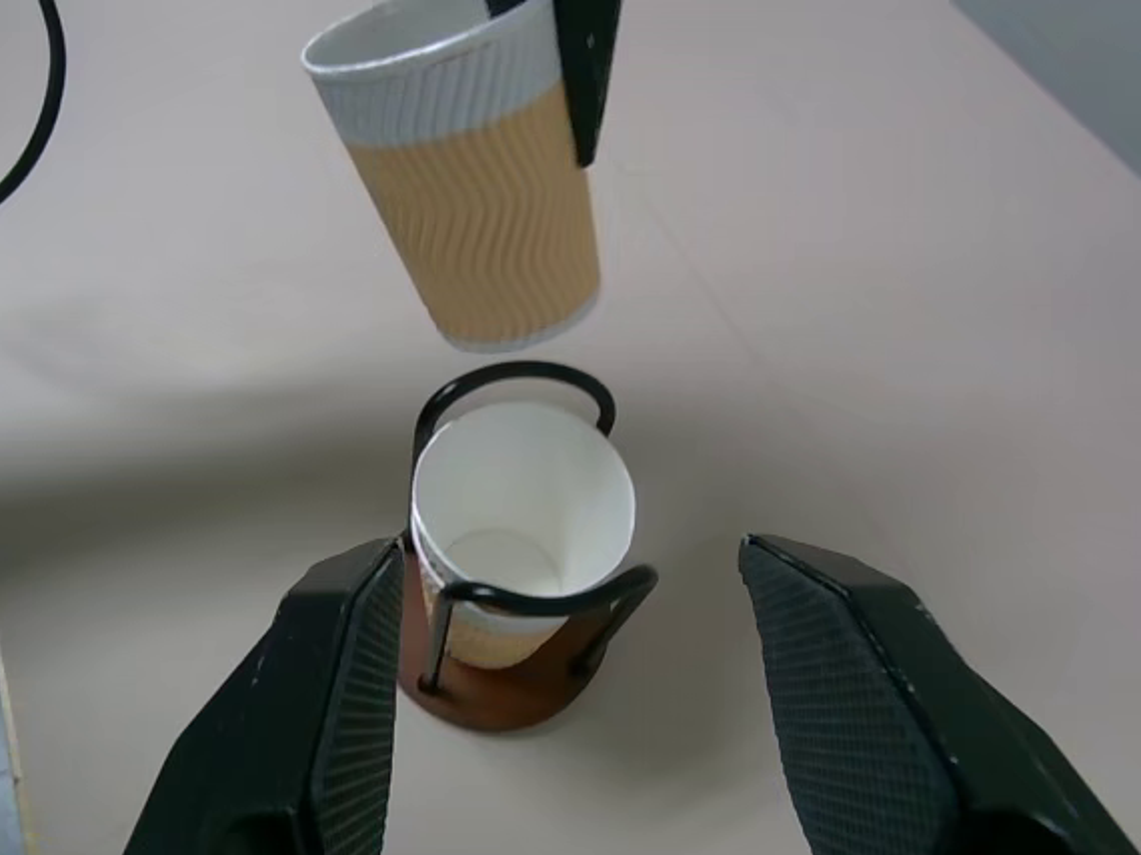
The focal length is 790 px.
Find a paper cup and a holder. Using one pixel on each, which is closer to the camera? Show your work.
Paper cup: pixel (445, 101), depth ~ 17.8 cm
Holder: pixel (521, 695), depth ~ 31.5 cm
Depths: 17.8 < 31.5
Answer: paper cup
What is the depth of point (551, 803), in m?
0.306
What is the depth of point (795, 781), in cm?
8.8
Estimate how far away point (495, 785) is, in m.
0.308
